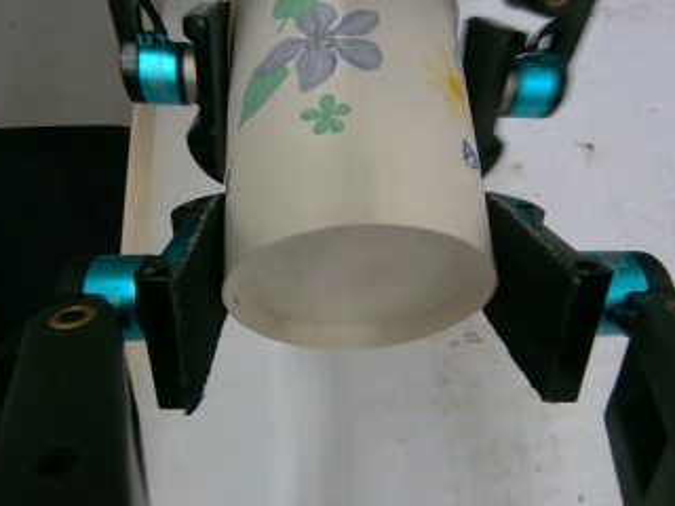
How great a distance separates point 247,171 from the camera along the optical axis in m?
0.084

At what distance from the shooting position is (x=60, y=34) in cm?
101.5

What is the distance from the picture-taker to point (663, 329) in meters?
0.068

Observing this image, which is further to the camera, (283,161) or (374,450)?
(374,450)

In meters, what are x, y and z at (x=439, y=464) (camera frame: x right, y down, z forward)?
(0.046, 0.097, 0.210)

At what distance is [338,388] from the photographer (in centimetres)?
21.8

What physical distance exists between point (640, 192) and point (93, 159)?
423 millimetres

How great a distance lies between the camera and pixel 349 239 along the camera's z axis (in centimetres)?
7.6

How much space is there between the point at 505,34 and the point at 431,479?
0.182 meters

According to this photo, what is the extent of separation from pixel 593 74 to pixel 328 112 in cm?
29.9

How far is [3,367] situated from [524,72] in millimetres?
128

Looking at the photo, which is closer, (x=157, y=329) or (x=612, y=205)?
(x=157, y=329)

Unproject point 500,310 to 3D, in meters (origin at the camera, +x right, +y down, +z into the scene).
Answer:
(0.033, 0.012, 0.095)

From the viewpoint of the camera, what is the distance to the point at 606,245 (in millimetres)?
261

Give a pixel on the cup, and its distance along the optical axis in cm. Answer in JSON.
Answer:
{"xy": [355, 167], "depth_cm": 7.6}

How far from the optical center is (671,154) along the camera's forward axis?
0.949 feet

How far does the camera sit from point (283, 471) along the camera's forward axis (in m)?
0.203

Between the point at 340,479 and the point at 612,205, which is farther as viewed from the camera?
the point at 612,205
